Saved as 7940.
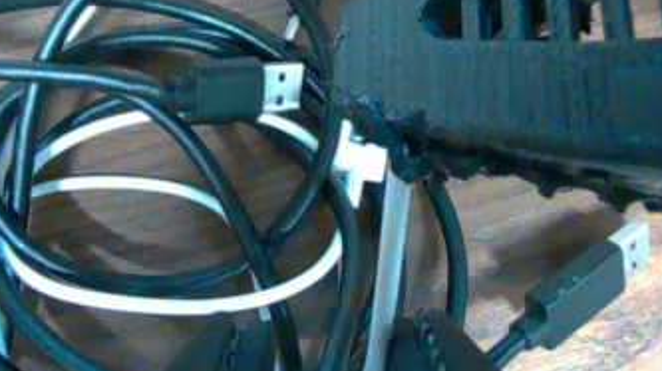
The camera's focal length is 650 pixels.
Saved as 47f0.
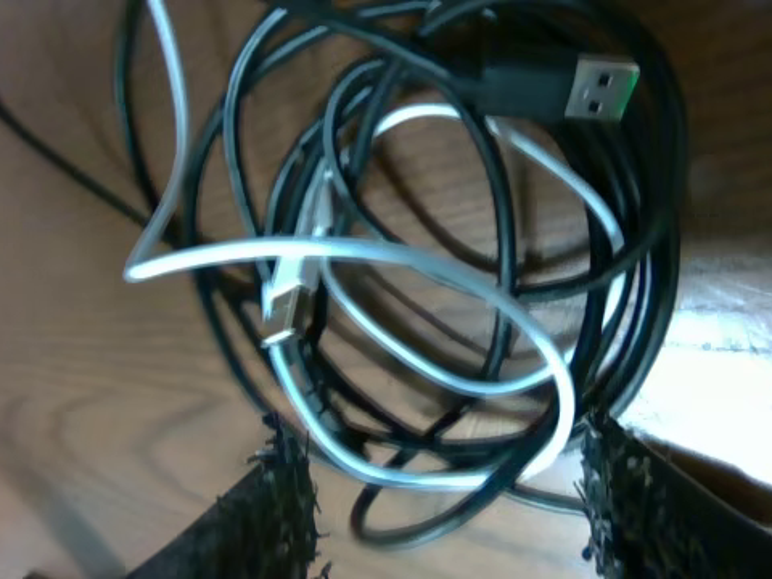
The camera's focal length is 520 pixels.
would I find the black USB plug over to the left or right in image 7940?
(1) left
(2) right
(1)
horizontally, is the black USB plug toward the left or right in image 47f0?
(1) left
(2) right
(2)
